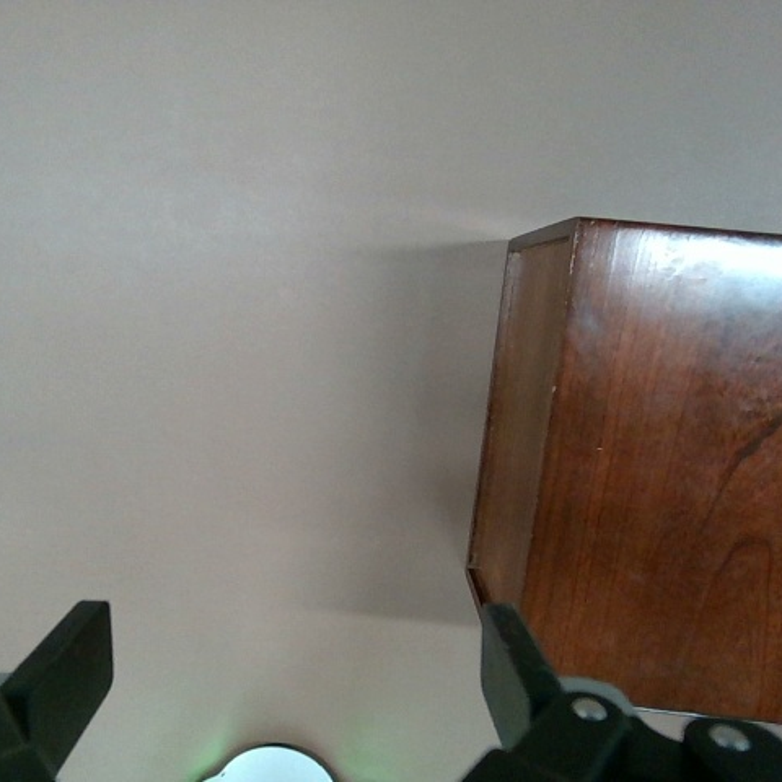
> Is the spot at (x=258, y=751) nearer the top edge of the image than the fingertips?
no
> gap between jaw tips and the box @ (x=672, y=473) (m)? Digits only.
0.353
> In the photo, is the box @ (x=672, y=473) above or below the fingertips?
above
